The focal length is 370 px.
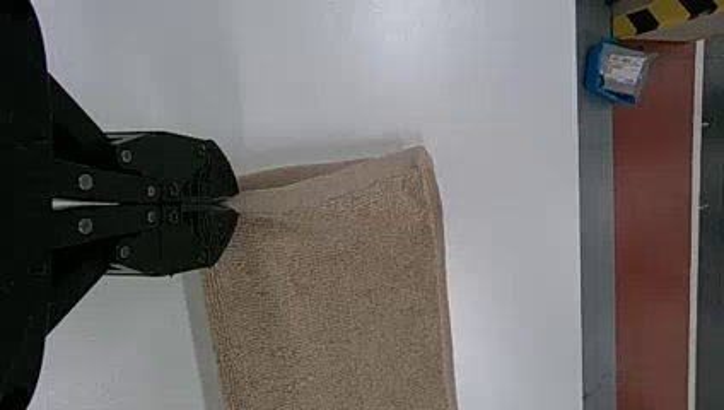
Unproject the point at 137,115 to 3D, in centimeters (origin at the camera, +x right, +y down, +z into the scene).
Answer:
(-11.7, -4.6, 19.1)

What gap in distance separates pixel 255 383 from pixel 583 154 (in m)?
1.87

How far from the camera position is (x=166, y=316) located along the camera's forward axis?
0.20 metres

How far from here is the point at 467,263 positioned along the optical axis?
0.30 metres

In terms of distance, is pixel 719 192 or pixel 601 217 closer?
pixel 601 217

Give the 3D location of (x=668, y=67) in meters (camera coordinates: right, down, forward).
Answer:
(1.695, -0.753, 2.026)

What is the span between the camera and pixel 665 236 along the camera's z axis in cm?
217.4

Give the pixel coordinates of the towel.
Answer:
[342, 299]

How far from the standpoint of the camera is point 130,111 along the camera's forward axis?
0.19 m

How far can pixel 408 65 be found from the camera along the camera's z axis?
0.865 ft

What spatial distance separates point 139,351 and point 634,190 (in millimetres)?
2373

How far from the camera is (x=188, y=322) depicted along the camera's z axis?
211 mm

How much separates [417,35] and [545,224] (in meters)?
0.21

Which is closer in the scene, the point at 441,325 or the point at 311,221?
the point at 311,221

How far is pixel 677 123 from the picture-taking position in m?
2.13

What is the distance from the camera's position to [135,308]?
19.8 cm

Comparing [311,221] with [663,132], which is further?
[663,132]

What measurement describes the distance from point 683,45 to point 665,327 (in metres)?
1.68
